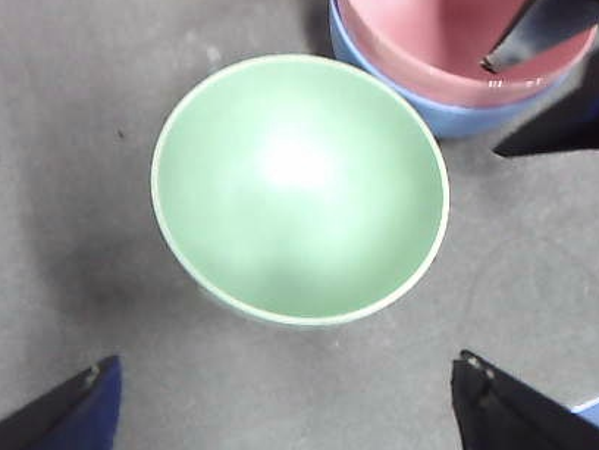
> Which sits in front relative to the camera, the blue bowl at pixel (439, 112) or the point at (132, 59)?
The blue bowl at pixel (439, 112).
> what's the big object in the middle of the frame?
It's an empty pale green bowl.
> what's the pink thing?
a bowl, nested in a blue one
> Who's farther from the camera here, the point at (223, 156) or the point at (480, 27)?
The point at (480, 27).
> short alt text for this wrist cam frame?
Colorful bowls on a gray surface
